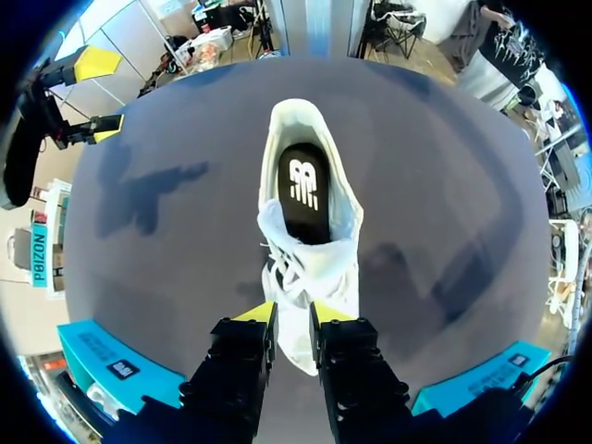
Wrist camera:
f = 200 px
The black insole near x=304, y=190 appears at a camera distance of 21cm.
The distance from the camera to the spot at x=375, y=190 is 25cm.
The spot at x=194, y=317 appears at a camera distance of 24cm.
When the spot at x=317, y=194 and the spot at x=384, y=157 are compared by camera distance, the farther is the spot at x=384, y=157.
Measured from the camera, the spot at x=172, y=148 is 29cm away.
